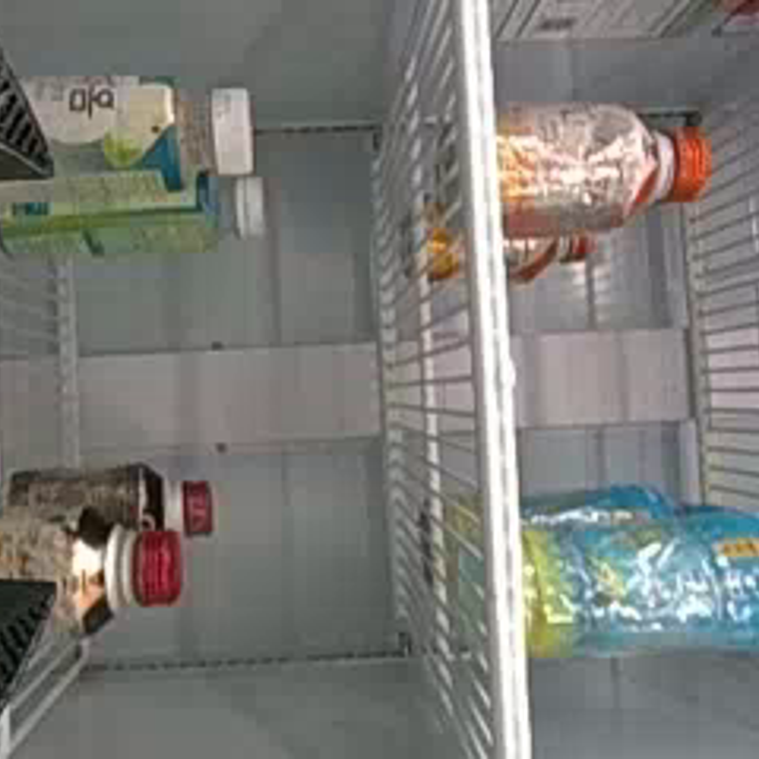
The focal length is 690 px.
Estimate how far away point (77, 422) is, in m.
0.60
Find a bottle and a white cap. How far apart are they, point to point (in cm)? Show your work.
Bottle: at (589, 166), depth ≈ 33.4 cm
White cap: at (232, 102), depth ≈ 32.3 cm
Offset across the image ≈ 17.5 cm
Depth offset = 33.4 − 32.3 = 1.1 cm
Distance = √(offset across the image² + depth offset²) = √(17.5² + 1.1²) = 17.5 cm
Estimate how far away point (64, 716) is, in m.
0.52
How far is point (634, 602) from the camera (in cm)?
32.8
